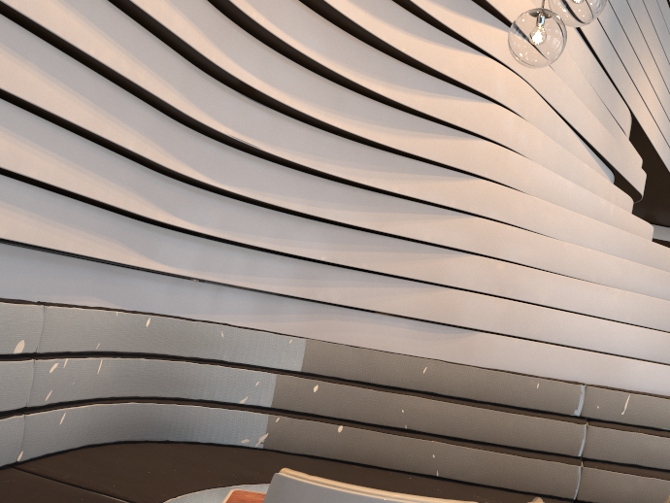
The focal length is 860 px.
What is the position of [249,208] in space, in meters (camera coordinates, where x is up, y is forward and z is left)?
(0.18, 3.64, 0.36)

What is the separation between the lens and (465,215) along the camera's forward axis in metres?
4.09

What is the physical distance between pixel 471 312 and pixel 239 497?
1686mm

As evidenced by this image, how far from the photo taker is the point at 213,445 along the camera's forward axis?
3.73m

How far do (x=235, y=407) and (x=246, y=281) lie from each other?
566 millimetres

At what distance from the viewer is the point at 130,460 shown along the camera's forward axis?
312cm

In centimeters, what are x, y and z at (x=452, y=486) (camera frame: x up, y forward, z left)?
(-104, 372, -52)

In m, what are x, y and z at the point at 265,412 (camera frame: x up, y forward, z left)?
(-0.72, 3.81, 0.31)

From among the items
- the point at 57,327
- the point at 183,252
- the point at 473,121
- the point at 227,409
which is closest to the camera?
the point at 57,327

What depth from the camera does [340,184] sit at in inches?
151

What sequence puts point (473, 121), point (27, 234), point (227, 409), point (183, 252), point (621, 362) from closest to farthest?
point (27, 234) < point (183, 252) < point (227, 409) < point (473, 121) < point (621, 362)

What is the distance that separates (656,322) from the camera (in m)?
4.75

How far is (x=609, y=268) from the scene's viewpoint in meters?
4.67

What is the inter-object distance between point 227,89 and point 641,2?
4.06 metres

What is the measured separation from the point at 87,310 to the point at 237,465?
873 millimetres

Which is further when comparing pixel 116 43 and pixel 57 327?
pixel 57 327

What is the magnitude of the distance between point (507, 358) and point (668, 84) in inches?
167

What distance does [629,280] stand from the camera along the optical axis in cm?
478

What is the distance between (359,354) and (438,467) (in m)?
0.63

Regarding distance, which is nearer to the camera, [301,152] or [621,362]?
[301,152]

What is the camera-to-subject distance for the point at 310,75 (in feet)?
11.4

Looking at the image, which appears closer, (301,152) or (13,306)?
(13,306)

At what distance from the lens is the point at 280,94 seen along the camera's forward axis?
3.34 meters
